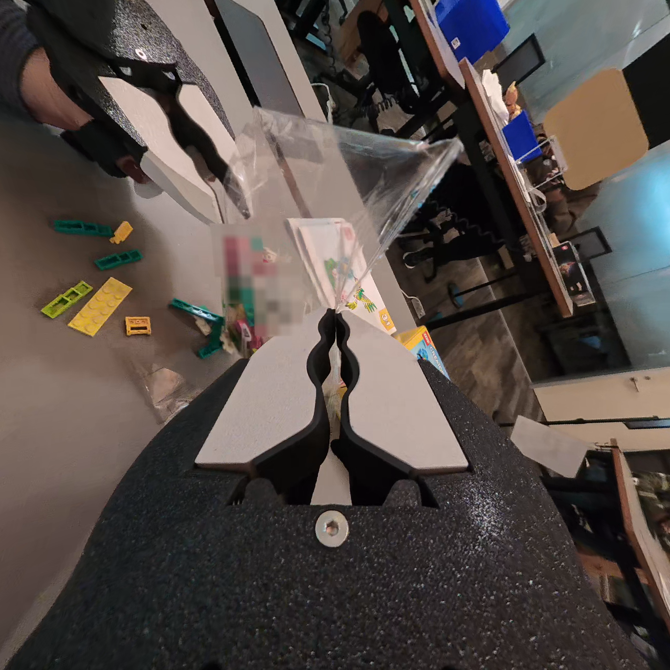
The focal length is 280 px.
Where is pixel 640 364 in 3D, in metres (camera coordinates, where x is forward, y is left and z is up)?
(2.853, -3.101, -0.303)

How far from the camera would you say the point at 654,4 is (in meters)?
2.140

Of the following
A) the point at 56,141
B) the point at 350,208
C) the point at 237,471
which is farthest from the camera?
the point at 56,141

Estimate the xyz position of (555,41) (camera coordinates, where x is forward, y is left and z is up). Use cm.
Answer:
(248.9, -195.1, 260.0)

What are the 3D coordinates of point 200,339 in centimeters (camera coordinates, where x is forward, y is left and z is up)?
(26.2, 12.5, -0.4)

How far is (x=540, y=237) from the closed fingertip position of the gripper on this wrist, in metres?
1.485

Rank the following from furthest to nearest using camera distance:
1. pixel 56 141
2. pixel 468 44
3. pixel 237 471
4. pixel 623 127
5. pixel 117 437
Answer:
pixel 468 44, pixel 623 127, pixel 56 141, pixel 117 437, pixel 237 471

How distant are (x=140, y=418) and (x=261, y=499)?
0.689ft

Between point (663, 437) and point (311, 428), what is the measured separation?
4.579 meters

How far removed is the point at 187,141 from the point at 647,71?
1505 mm

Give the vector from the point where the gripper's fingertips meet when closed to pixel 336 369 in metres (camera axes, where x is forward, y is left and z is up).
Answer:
(0.014, 0.000, -0.029)

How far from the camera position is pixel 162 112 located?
177 millimetres

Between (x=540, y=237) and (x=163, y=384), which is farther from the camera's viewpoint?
(x=540, y=237)

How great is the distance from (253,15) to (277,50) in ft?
0.178

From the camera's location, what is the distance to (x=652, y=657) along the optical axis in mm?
2831

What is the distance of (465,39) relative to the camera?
1.464m

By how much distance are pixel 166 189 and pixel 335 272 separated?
0.139 m

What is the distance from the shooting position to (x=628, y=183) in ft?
8.164

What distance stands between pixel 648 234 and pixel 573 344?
3.977 feet

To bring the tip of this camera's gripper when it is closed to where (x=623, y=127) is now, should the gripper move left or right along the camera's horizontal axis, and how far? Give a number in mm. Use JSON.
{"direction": "right", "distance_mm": 1023}

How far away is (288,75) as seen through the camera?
18.76 inches

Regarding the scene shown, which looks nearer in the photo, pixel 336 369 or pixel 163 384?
pixel 336 369

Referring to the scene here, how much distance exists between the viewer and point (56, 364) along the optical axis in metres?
0.192

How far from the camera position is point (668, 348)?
2701 mm

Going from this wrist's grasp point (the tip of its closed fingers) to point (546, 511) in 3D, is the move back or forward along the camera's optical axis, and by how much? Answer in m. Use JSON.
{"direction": "back", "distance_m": 0.087}

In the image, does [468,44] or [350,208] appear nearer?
[350,208]

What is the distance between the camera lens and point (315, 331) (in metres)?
0.108
